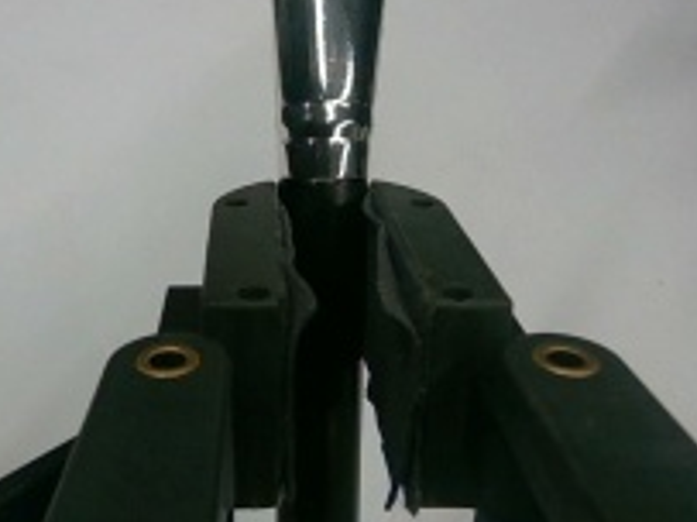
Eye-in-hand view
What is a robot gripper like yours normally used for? It is normally used for grasping, holding and moving objects.
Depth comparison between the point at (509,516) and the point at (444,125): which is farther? My answer is the point at (444,125).
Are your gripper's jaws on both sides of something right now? Yes, there is a jaw on either side of an upright rod-like object.
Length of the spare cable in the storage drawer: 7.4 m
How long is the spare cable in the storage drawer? 7.4 m
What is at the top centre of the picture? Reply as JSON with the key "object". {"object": "shiny silver metal part of a rod-like object"}
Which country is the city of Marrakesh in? Morocco
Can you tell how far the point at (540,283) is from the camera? It's roughly 25.9 cm from the lens.
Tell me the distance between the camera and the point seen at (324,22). 8.9 cm from the camera.
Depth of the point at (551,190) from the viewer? 28.3 cm, roughly.
